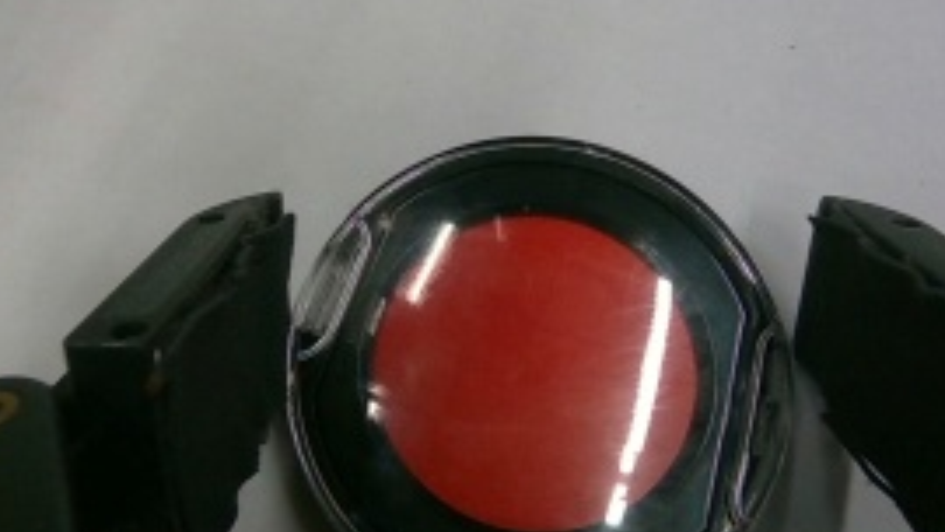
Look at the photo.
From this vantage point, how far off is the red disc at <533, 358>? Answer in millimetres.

83 millimetres

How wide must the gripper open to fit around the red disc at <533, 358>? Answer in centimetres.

3.5 centimetres

